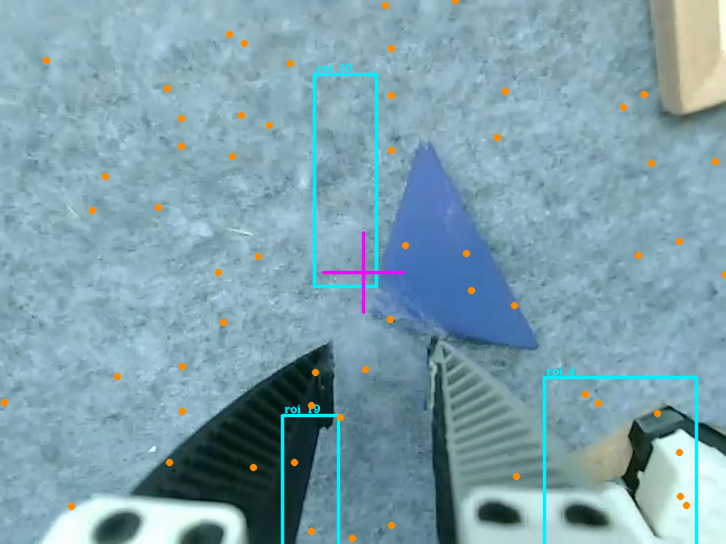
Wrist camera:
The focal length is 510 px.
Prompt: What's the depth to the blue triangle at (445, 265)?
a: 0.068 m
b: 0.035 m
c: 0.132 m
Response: c

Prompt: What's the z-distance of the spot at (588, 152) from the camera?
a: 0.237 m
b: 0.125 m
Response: b

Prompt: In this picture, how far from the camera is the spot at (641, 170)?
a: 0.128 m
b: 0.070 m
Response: a

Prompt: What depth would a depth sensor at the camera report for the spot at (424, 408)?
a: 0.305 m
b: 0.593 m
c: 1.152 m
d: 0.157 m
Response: d

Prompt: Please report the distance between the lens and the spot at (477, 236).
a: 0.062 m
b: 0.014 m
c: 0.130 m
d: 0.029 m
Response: c

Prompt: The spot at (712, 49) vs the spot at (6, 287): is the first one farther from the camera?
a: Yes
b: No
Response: b

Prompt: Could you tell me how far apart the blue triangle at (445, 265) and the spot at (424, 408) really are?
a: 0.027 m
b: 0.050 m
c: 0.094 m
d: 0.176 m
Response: b

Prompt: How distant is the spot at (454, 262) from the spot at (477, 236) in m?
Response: 0.009 m.

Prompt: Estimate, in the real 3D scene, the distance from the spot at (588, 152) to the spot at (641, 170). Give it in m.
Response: 0.015 m.

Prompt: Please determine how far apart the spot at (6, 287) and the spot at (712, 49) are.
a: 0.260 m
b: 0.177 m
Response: b

